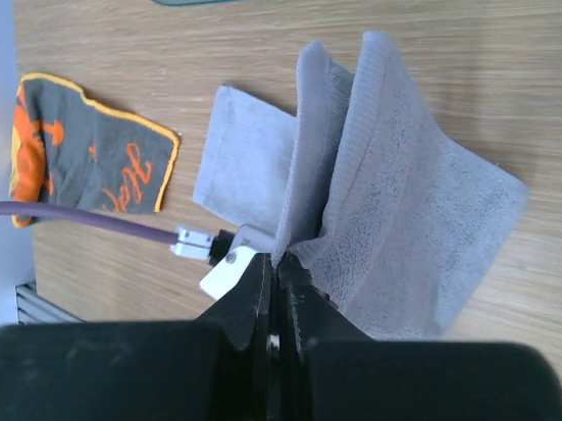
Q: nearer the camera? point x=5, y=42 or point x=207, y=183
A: point x=207, y=183
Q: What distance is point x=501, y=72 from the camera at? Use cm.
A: 27.4
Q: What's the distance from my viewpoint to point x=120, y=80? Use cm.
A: 49.0
